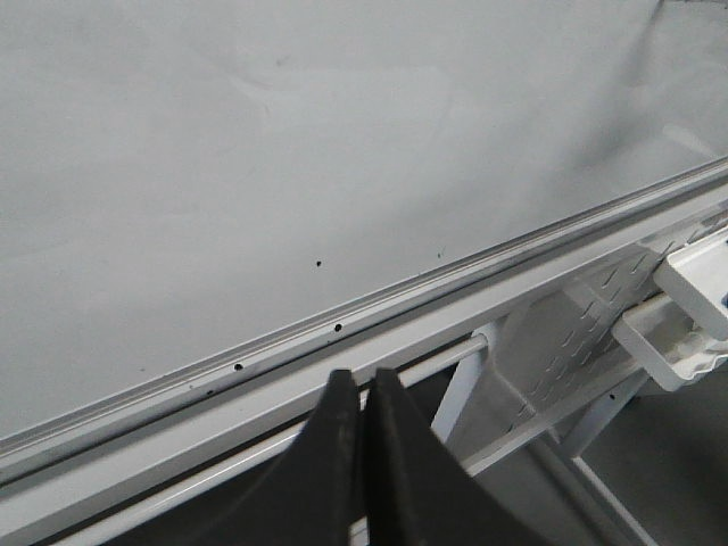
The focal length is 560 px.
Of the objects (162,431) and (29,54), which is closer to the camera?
(29,54)

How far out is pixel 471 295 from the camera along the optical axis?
32.4cm

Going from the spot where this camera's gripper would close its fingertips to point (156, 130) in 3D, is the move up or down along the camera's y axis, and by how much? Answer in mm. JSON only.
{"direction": "up", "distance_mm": 64}

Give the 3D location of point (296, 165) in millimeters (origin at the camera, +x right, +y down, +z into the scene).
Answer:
(-22, -27, 180)

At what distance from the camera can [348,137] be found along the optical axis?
0.604 ft

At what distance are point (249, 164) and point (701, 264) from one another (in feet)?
1.603

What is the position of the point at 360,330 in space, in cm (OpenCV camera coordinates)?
(-0.2, 4.2, 29.0)

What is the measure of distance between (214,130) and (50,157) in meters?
0.040

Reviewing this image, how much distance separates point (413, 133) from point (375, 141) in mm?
17

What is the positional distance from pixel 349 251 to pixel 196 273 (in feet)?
0.215

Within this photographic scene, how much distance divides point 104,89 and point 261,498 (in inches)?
4.06

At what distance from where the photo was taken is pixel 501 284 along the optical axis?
33.9 cm

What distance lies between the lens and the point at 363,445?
0.336ft

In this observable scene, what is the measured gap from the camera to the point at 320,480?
0.074 m

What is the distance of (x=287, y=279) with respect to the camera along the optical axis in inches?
8.59

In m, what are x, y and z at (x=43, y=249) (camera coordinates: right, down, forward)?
(-0.085, 0.000, 0.150)

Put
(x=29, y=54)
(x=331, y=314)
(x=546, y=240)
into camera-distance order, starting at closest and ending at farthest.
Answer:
(x=29, y=54), (x=331, y=314), (x=546, y=240)

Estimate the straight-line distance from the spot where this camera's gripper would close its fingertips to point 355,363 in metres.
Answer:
0.186

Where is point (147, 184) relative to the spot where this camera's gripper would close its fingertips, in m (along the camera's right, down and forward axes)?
(-0.059, -0.051, 0.038)

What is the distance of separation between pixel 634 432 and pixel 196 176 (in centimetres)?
118.6

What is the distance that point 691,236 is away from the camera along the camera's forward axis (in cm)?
50.4

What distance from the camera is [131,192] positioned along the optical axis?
0.153 metres

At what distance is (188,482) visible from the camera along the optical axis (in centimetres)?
28.8

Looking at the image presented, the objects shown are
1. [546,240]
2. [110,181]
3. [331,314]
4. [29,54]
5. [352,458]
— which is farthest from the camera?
[546,240]

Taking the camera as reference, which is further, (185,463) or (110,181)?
(185,463)

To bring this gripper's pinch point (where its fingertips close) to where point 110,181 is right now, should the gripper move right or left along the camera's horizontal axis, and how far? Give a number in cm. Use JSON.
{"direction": "left", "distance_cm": 6.6}

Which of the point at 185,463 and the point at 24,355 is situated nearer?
the point at 24,355
